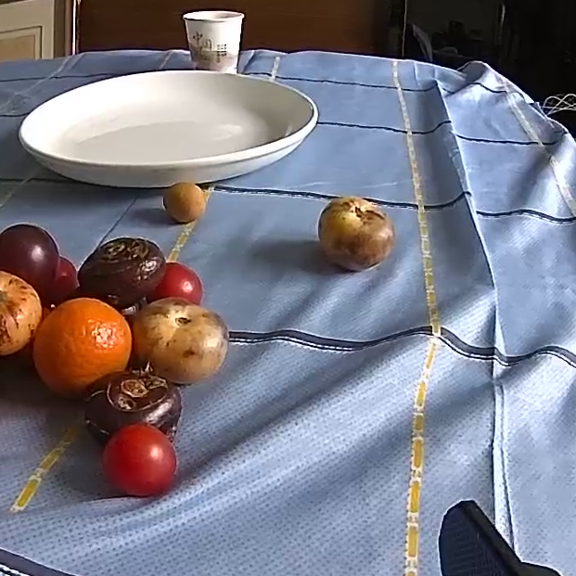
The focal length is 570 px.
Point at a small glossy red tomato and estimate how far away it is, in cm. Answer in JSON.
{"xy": [140, 463], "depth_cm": 20.5}
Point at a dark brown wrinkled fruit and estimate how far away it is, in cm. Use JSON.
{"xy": [124, 271], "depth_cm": 26.8}
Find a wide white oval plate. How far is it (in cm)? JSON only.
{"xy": [145, 128], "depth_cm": 51.1}
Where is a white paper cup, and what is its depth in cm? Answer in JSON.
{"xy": [211, 32], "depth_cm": 59.9}
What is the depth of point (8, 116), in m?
0.58
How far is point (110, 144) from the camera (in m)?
0.48
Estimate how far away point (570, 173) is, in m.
0.42
